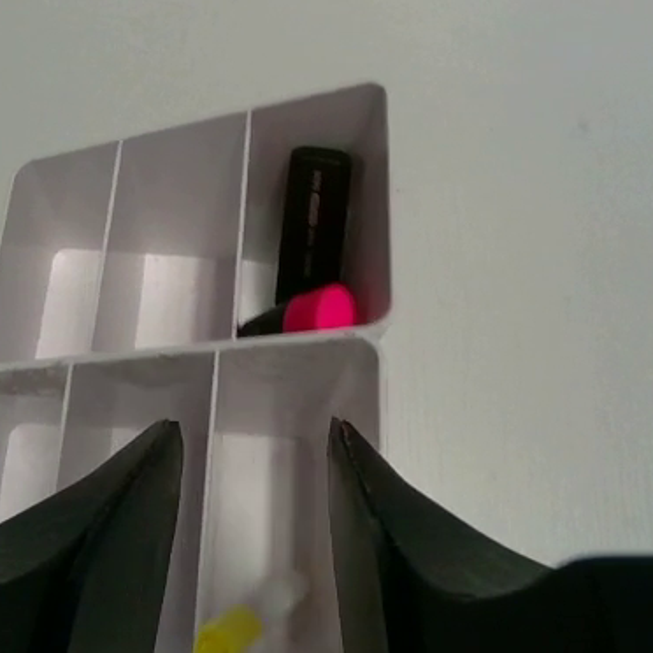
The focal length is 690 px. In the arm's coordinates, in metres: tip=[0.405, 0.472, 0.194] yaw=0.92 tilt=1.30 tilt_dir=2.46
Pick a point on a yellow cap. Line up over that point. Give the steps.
Yellow cap: pixel (248, 627)
Going straight down, the gripper lands at: (228, 548)
Offset right in the image: about 0.004 m
Offset up in the image: about -0.036 m
Image right, in the arm's axes = (cos(yaw), sin(yaw)) = (cos(0.92), sin(0.92)) = (0.606, 0.796)
Image up, in the arm's axes = (-sin(yaw), cos(yaw)) = (-0.796, 0.606)
Move = offset right * image right + offset up * image up = 0.004 * (0.606, 0.796) + (-0.036) * (-0.796, 0.606) = (0.031, -0.019) m
Target = tip + move = (0.405, 0.472) + (0.031, -0.019) = (0.436, 0.453) m
Distance to move = sqrt(0.031^2 + (-0.019)^2) = 0.036 m
Lined up to begin with (within 0.02 m)? 0.036 >= 0.02, so no
